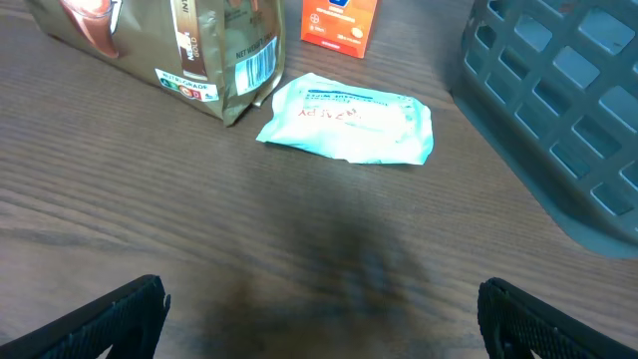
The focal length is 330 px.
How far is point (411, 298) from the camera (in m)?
0.197
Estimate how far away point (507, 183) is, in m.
0.256
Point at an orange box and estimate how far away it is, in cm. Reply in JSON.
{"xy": [335, 19], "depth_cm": 30.2}
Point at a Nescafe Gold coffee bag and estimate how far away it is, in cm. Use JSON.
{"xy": [200, 46], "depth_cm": 19.9}
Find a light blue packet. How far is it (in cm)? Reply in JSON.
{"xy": [357, 125], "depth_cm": 23.4}
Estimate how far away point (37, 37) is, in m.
0.290
